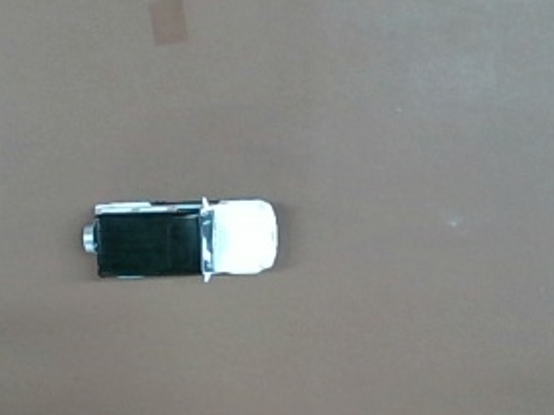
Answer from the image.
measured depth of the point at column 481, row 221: 568 mm.
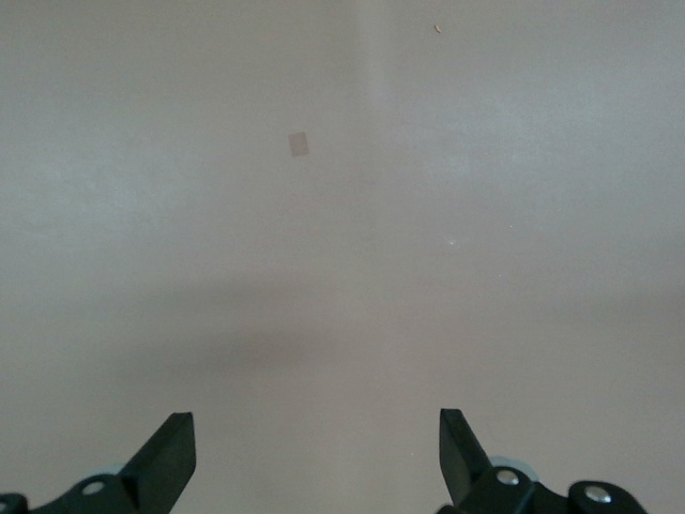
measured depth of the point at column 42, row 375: 615 mm.
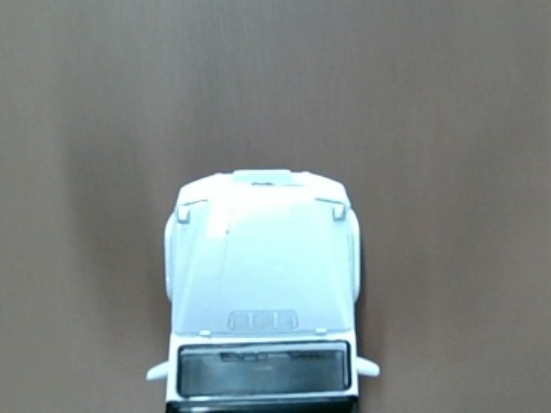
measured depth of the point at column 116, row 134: 174 mm.
